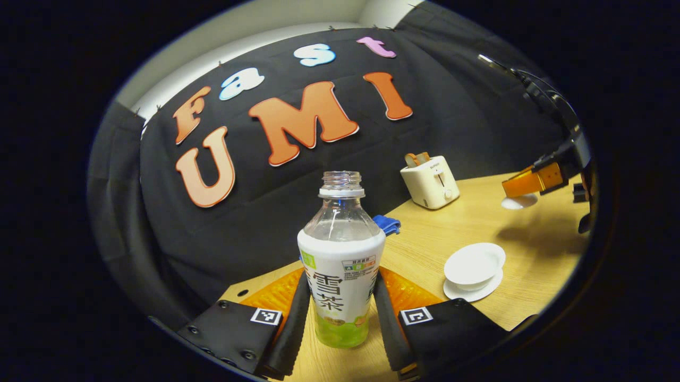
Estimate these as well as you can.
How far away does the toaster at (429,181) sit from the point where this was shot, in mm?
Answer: 477 millimetres
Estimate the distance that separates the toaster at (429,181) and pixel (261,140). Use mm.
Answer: 618 millimetres
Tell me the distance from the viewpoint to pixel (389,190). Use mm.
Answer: 656 millimetres
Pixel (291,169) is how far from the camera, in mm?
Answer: 593 millimetres
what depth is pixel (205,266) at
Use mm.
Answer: 513 millimetres
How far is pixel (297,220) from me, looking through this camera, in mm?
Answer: 598 millimetres
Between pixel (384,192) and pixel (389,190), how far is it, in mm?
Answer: 25 millimetres
